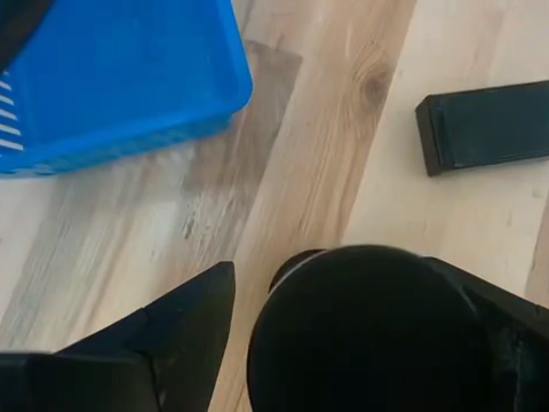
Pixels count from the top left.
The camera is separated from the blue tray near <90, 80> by 18.0cm.
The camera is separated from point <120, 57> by 18.1cm.
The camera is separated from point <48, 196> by 17.5cm.
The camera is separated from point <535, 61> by 17.6cm.
